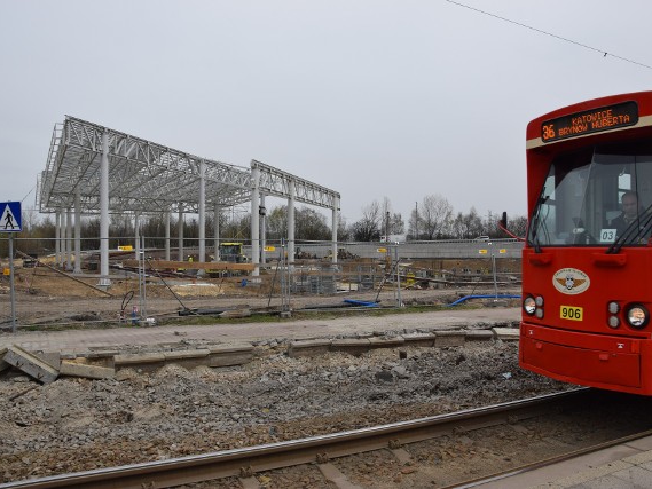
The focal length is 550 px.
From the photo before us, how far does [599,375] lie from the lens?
18.9 feet

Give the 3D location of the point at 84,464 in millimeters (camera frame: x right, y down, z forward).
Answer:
(-2380, 2168, 5516)

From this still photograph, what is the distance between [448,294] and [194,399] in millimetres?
15817

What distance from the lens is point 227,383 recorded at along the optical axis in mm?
9052

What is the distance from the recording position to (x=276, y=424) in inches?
272

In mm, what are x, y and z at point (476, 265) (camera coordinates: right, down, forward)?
(10349, 1426, 37766)

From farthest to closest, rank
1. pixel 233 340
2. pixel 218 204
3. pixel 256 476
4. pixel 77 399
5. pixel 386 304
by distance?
1. pixel 218 204
2. pixel 386 304
3. pixel 233 340
4. pixel 77 399
5. pixel 256 476

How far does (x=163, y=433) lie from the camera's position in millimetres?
6620

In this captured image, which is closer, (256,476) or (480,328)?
(256,476)

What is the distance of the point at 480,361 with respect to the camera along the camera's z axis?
10098 millimetres

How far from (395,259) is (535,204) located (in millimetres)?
9728

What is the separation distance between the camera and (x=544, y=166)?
7.04 m

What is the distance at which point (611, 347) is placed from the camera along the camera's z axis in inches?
223

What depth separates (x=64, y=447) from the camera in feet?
20.5

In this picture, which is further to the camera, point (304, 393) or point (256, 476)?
point (304, 393)

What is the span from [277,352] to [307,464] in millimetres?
5220

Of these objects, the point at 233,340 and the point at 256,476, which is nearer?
the point at 256,476

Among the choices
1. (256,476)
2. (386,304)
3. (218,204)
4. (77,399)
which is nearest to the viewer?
(256,476)

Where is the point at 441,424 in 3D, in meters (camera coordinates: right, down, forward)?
(1.34, 2.09, 6.36)

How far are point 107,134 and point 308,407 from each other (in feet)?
83.6

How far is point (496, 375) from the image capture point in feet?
29.8

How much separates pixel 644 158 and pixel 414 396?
14.6 feet

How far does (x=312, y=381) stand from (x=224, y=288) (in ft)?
63.2
